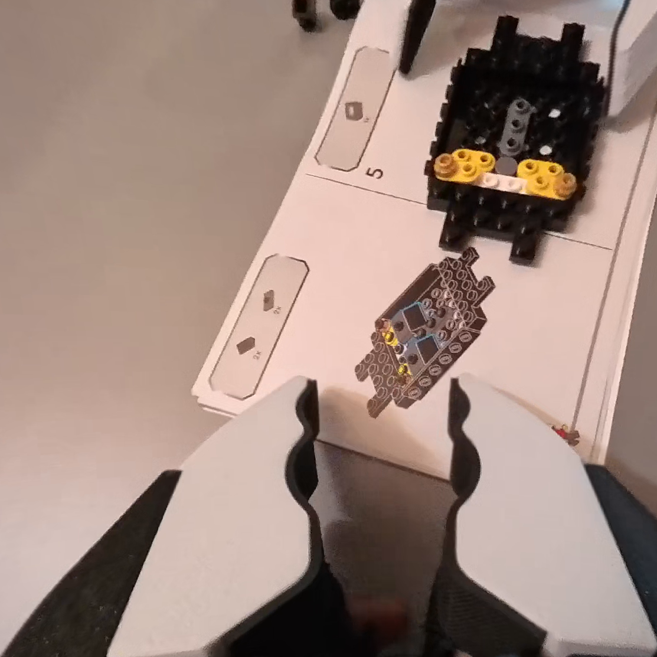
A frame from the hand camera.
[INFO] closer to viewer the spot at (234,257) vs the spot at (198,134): The spot at (234,257).
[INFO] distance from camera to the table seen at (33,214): 20.9 centimetres.
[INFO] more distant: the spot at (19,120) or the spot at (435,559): The spot at (19,120).
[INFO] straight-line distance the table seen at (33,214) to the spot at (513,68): 18.9 centimetres.
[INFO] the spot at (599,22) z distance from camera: 20.5 centimetres.
